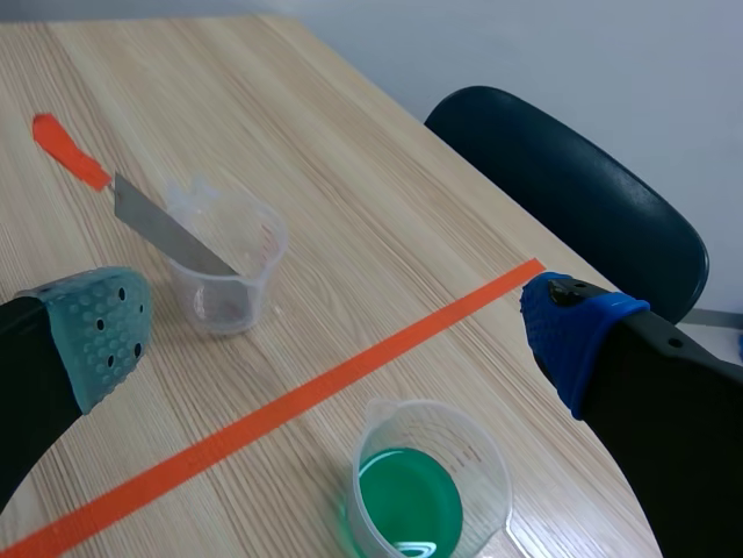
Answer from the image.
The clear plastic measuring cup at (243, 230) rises 84 mm from the table.
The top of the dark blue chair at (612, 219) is 69 mm above the table.
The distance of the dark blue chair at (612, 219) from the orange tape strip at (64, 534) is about 609 mm.
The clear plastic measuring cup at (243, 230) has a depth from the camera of 394 mm.
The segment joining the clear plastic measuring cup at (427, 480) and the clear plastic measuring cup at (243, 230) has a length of 249 mm.
